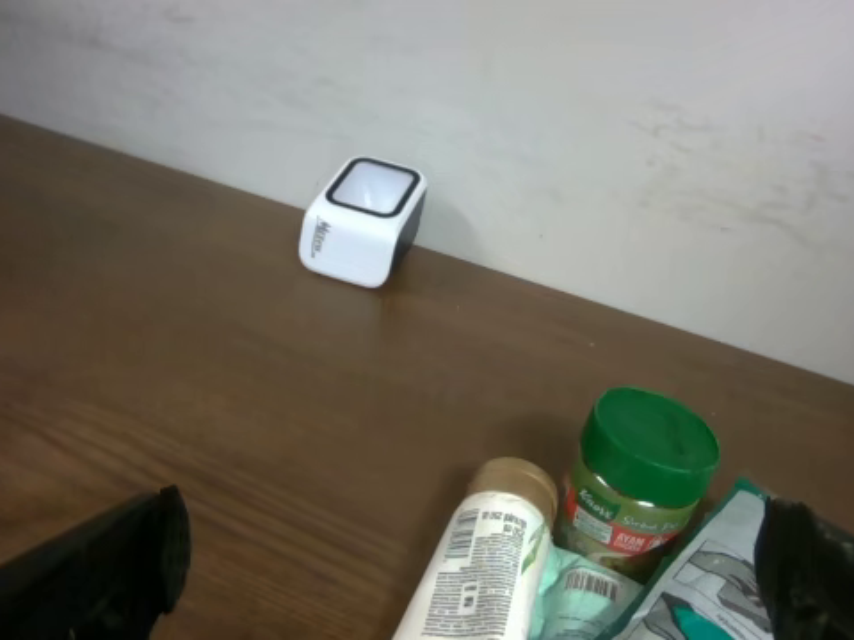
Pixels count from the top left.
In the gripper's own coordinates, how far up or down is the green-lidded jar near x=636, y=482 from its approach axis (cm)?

The up/down offset of the green-lidded jar near x=636, y=482 from the tool axis, in the end effector's frame, is 11.1 cm down.

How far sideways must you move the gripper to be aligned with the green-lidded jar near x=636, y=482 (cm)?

8.2 cm right to line up with the green-lidded jar near x=636, y=482.

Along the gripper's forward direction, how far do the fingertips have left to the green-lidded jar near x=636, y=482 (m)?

0.142 m along the approach axis.

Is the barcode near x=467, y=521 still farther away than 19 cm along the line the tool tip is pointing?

no

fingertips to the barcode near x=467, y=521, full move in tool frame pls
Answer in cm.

In the end effector's own frame, reaching the barcode near x=467, y=521 takes a move of 0.3 cm right, 12.7 cm down and 13.3 cm forward.

